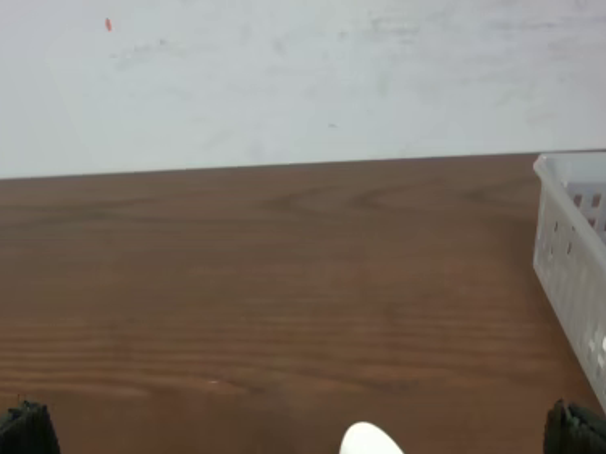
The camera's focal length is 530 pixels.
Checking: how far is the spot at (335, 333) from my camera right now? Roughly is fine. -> About 361 mm
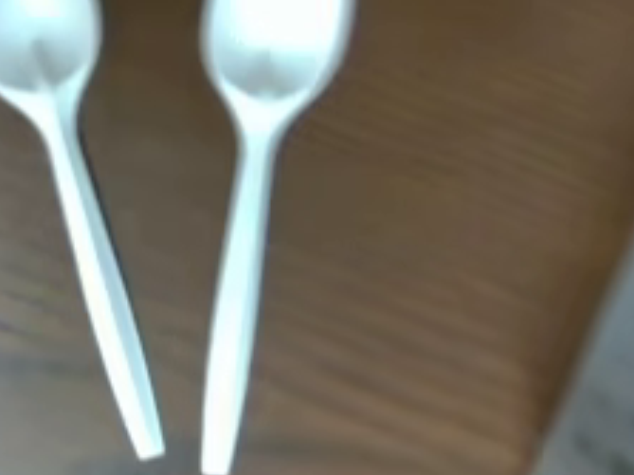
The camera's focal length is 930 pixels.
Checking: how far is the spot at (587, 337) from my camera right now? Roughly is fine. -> About 302 mm
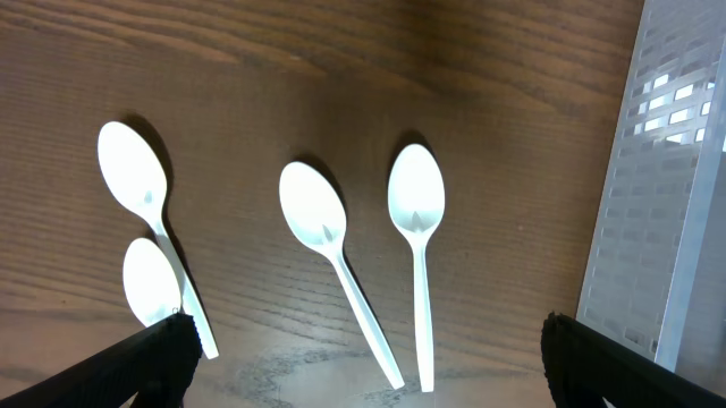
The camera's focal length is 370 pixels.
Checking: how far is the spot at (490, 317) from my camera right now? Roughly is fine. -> About 253 mm
